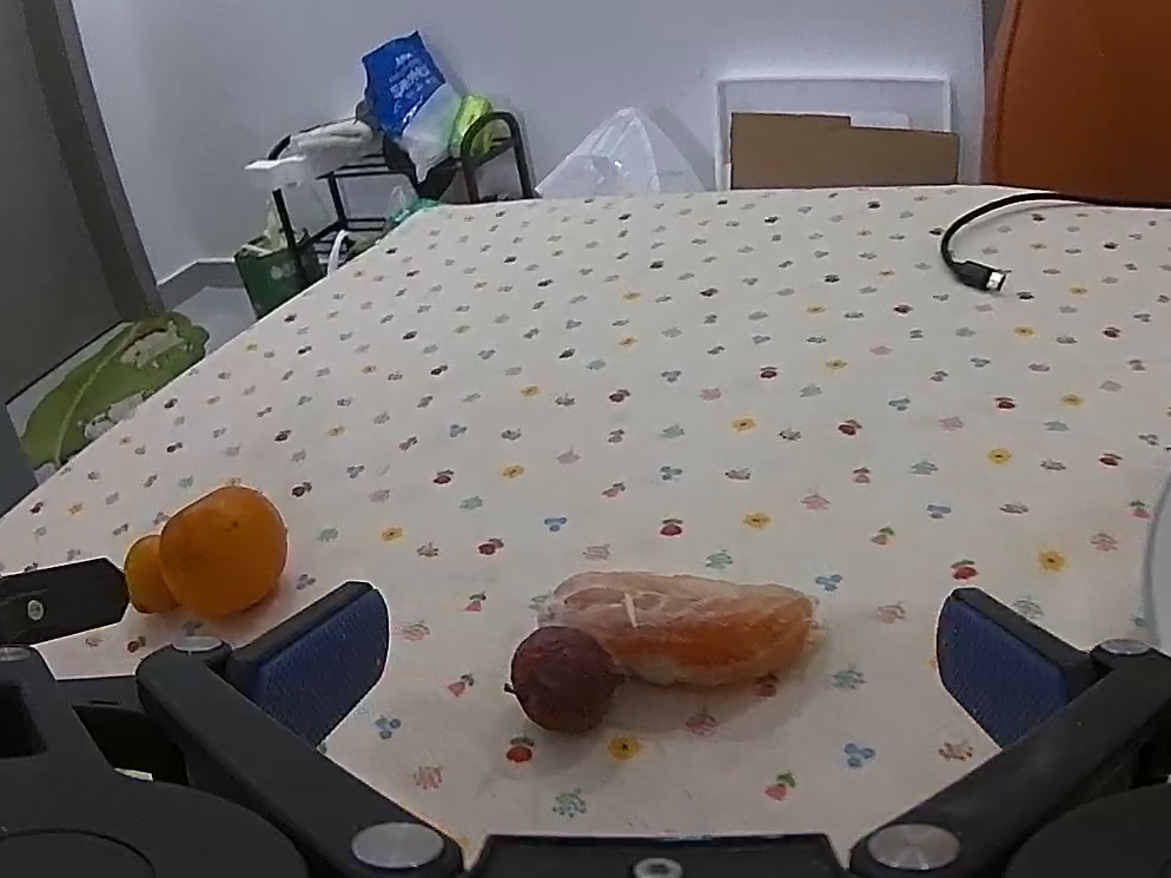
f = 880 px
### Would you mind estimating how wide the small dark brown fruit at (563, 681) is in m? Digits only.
0.026

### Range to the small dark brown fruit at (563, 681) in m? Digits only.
0.197

